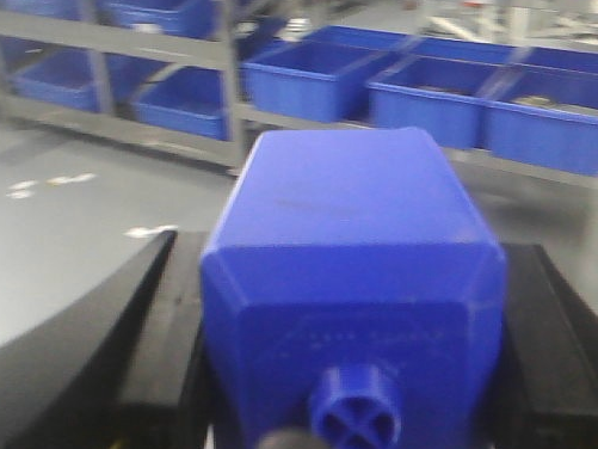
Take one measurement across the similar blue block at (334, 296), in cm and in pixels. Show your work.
Actual span ≈ 4.3 cm
Endpoints: (202, 296), (504, 296)
Span in pixels = 504 - 202 = 302 px
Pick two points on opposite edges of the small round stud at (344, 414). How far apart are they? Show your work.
Actual span ≈ 1.2 cm
Endpoints: (310, 414), (401, 414)
Span in pixels = 401 - 310 = 91 px
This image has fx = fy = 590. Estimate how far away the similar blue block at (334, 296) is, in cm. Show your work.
Distance from the camera = focal length · actual span / span in pixels = 590 · 4.3 / 302 = 8.4 cm
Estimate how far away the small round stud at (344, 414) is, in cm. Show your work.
Distance from the camera = focal length · actual span / span in pixels = 590 · 1.2 / 91 = 7.8 cm
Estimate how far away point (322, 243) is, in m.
0.09
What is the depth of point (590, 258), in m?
2.00
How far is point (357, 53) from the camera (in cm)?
225.8
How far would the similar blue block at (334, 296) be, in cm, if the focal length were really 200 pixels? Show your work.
Distance from the camera = focal length · actual span / span in pixels = 200 · 4.3 / 302 = 2.8 cm
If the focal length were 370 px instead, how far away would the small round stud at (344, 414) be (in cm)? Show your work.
Distance from the camera = focal length · actual span / span in pixels = 370 · 1.2 / 91 = 4.9 cm
